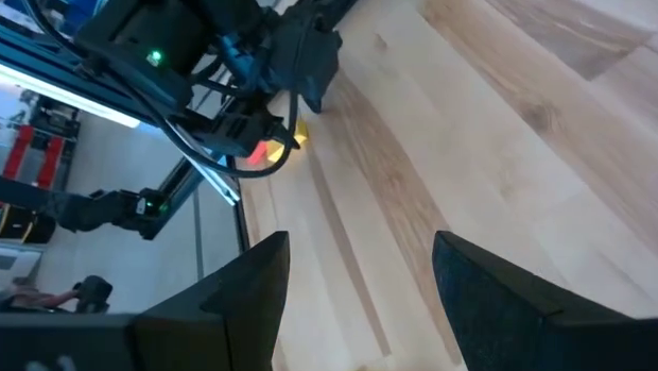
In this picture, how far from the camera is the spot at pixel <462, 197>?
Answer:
27 cm
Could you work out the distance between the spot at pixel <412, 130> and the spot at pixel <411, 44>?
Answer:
10 cm
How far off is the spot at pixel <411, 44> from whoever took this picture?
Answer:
35 cm
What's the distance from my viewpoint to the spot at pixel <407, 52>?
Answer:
35 cm
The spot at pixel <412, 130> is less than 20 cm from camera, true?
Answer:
No
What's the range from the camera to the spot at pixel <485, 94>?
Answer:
28 cm
